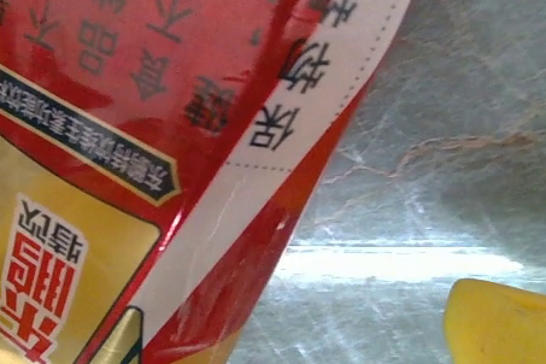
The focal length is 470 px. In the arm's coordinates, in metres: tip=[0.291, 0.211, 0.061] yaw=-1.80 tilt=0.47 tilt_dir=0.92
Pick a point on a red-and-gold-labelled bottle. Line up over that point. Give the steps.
Red-and-gold-labelled bottle: at (168, 116)
Going straight down, the gripper lands at: (210, 301)
Error right in the image ≈ 0.003 m
Error up in the image ≈ 0.043 m
Image right, in the arm's axes = (cos(yaw), sin(yaw)) = (cos(-1.80), sin(-1.80)) = (-0.227, -0.974)
Image up, in the arm's axes = (-sin(yaw), cos(yaw)) = (0.974, -0.227)
Move = error right × image right + error up × image up = 0.003 × (-0.227, -0.974) + 0.043 × (0.974, -0.227) = (0.041, -0.013) m
Target = tip + move = (0.291, 0.211) + (0.041, -0.013) = (0.332, 0.198) m
Distance to move = √(0.041² + (-0.013)²) = 0.043 m
Lined up before moving (within 0.02 m)? 0.043 ≥ 0.02, so no
